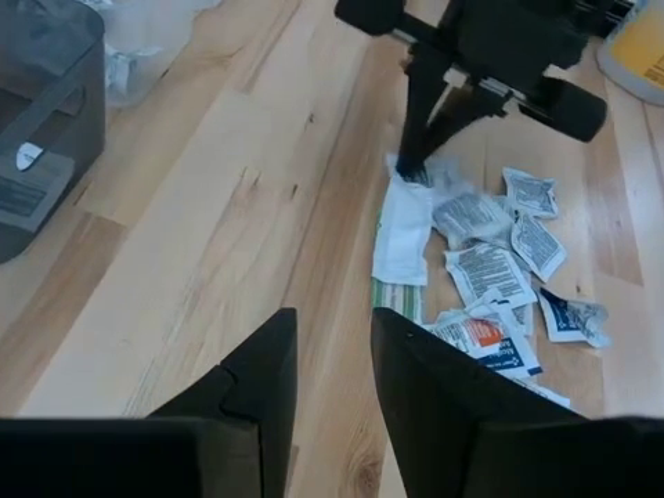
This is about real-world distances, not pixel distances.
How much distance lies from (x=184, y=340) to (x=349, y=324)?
9.5 cm

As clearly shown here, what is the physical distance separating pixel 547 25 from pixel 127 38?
295 millimetres

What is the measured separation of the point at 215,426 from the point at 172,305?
22.2 centimetres

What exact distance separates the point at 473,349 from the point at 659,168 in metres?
0.320

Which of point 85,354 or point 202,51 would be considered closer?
point 85,354

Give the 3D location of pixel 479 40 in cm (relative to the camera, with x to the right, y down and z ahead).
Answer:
(8.2, -11.7, 26.0)

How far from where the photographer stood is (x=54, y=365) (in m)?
0.209

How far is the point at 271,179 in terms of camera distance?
31.1cm

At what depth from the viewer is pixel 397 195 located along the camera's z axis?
326mm

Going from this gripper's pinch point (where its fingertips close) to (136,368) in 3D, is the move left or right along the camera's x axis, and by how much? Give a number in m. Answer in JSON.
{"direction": "left", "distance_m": 0.101}

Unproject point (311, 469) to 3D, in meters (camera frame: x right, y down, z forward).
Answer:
(-0.010, 0.109, 0.219)

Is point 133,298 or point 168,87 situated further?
point 168,87

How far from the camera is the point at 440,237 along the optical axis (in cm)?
32.4

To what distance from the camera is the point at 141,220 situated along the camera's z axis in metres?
0.266

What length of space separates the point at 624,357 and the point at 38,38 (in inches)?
16.65

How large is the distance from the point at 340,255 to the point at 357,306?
0.037 m

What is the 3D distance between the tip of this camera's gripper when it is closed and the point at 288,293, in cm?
16.0

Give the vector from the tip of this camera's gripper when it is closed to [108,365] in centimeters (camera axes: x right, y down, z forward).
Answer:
(-11.4, 3.9, 10.7)

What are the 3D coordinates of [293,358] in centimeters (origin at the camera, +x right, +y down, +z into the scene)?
(-0.8, 2.2, 8.7)

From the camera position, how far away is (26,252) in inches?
9.25

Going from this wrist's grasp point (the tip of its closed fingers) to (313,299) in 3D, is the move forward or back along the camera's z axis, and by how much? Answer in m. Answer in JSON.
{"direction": "forward", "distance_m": 0.161}

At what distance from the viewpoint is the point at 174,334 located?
0.235 meters

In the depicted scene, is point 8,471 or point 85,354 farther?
point 85,354

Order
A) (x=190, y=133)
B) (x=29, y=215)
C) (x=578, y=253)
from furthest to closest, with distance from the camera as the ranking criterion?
1. (x=578, y=253)
2. (x=190, y=133)
3. (x=29, y=215)

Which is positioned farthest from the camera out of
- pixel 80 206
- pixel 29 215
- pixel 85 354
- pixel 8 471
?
pixel 80 206

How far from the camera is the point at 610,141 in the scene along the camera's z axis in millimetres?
450

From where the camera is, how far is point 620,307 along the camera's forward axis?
336 millimetres
